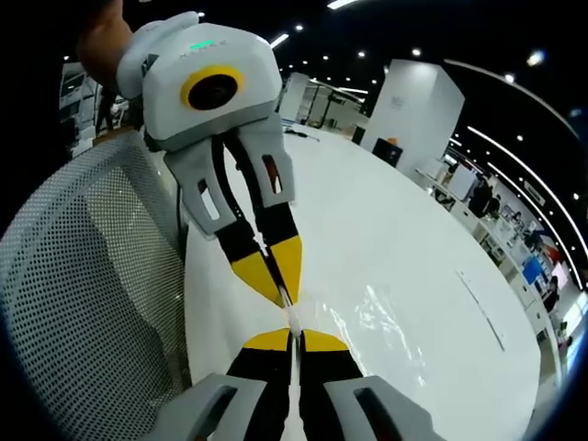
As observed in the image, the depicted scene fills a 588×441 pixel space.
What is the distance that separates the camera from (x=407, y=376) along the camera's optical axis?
0.516 ft

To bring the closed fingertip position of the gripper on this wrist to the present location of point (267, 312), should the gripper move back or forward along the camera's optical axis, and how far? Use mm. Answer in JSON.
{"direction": "forward", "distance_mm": 64}

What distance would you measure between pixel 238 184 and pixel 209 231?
29.1 cm

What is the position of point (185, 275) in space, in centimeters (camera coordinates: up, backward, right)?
(-4.8, -19.2, -12.5)

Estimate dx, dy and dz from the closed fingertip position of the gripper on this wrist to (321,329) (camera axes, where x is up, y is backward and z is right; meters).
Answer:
(-0.050, -0.065, 0.017)

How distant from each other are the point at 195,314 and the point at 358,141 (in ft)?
9.996

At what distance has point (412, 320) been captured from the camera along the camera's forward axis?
22.9 cm

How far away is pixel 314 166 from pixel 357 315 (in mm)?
511

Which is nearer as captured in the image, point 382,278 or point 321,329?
point 321,329

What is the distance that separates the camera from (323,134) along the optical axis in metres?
1.376

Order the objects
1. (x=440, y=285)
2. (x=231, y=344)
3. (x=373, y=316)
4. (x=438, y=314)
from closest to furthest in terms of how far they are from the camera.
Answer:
1. (x=231, y=344)
2. (x=373, y=316)
3. (x=438, y=314)
4. (x=440, y=285)

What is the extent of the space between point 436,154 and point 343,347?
2.900 metres

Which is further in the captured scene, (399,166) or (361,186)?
(399,166)

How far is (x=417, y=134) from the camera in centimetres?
184.4

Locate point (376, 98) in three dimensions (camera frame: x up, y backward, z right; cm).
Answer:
(202.4, -221.0, 122.5)

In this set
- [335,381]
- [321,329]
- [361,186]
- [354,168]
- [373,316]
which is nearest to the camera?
[335,381]

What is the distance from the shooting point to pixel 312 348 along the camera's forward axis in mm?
85

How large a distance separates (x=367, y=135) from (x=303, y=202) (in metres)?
2.598

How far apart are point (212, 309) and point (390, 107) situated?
284.5 cm

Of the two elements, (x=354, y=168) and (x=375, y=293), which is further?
(x=354, y=168)

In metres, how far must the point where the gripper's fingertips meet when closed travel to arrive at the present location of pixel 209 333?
0.103

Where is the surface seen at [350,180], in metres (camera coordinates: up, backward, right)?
(0.176, -0.614, 0.186)

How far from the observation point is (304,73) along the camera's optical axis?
3.691 metres

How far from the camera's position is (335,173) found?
2.056 feet

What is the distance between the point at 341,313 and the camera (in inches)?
8.45

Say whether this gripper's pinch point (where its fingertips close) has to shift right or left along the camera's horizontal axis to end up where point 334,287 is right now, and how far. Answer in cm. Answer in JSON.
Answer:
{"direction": "right", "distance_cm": 4.2}

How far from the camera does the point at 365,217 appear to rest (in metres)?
0.432
